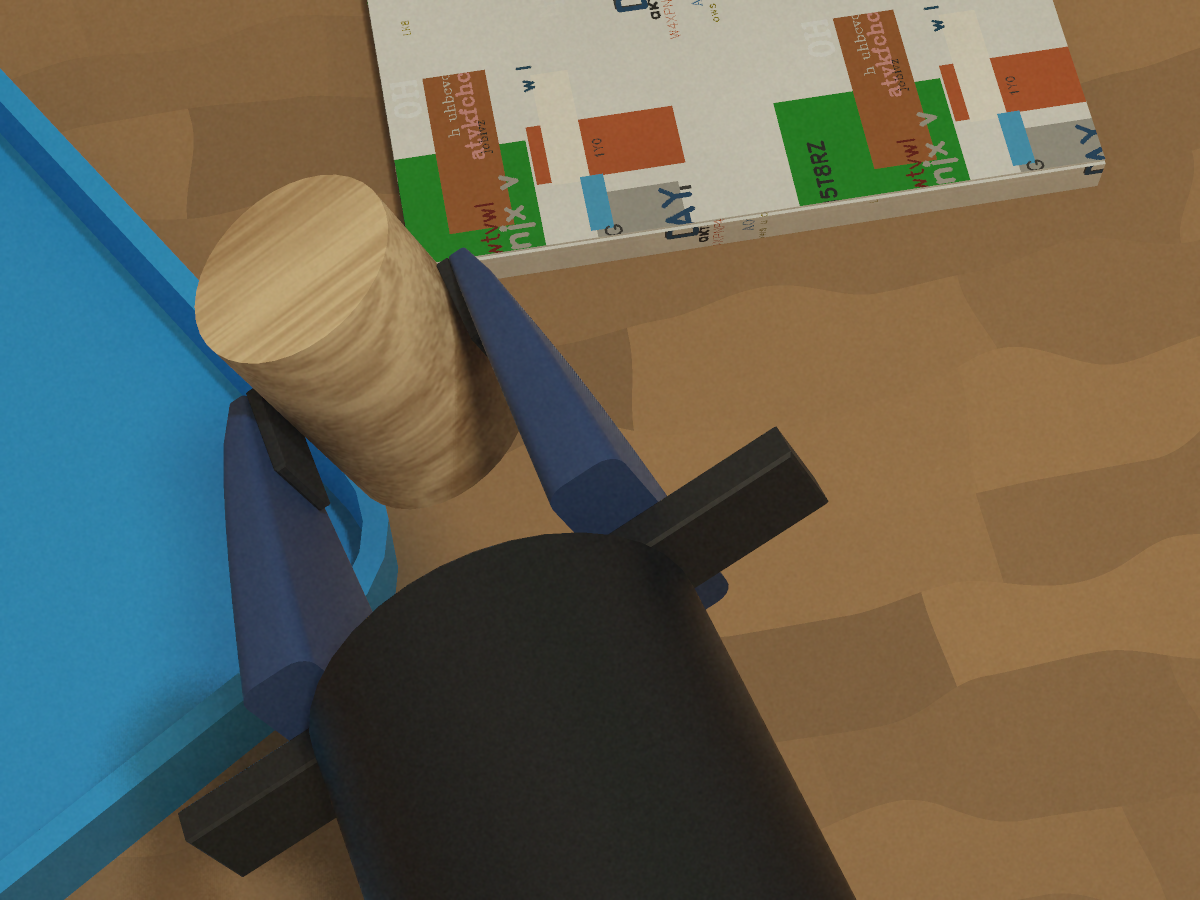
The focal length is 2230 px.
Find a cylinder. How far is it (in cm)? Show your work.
Position in the image: (355, 341)
Endpoints: (239, 217), (491, 468)
Apparent size = √((491 − 239)² + (468 − 217)²) = 356 px
True size ≈ 5.7 cm
Depth = focal length × true size ÷ apparent size = 2230 × 5.7 ÷ 356 = 35.7 cm
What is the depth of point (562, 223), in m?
0.658
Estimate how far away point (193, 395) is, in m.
0.644
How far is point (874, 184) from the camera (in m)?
0.664
